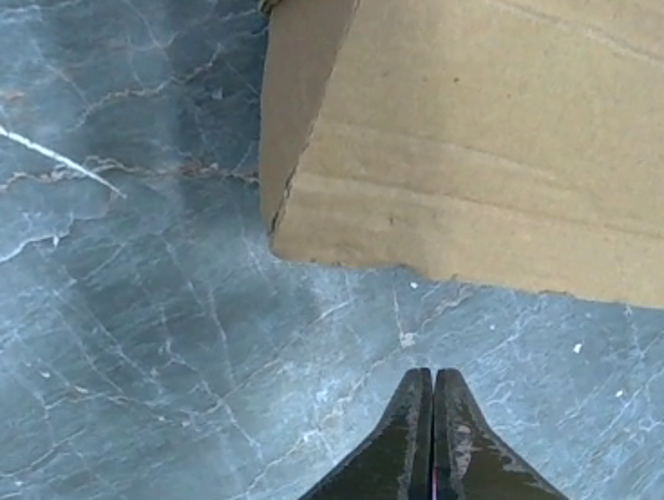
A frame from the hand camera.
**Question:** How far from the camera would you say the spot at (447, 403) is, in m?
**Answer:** 0.118

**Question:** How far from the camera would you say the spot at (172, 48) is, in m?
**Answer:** 0.162

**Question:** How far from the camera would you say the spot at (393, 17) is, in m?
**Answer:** 0.114

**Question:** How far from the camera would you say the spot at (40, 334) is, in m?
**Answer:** 0.159

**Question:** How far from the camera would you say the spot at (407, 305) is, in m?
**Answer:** 0.189

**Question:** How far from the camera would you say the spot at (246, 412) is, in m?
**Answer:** 0.177

